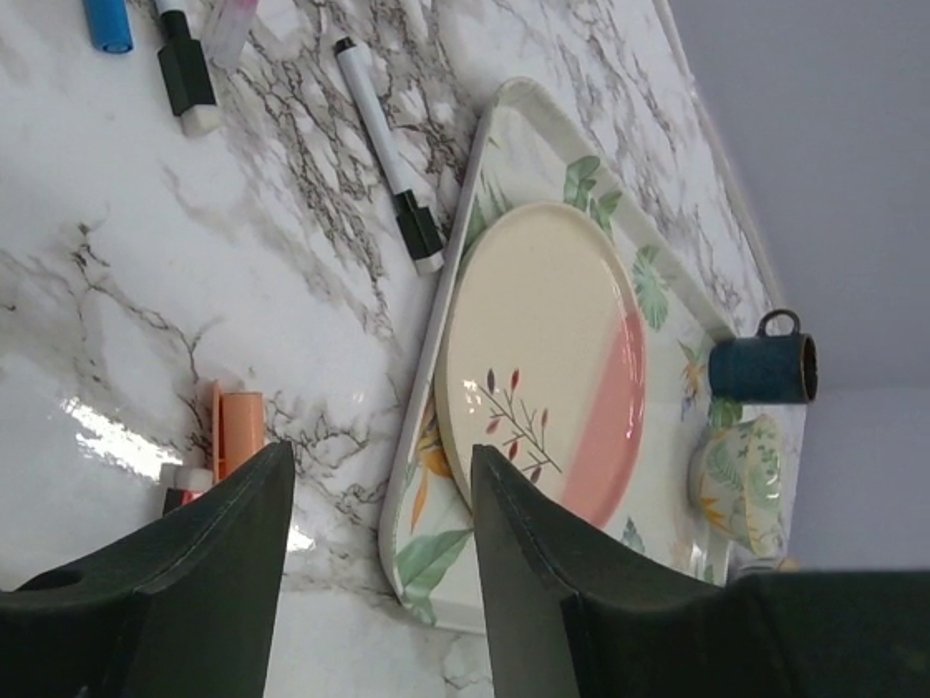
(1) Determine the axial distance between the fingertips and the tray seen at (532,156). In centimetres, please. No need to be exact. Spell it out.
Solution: Twenty-eight centimetres.
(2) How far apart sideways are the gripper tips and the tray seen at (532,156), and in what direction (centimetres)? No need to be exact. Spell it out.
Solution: Right by eight centimetres.
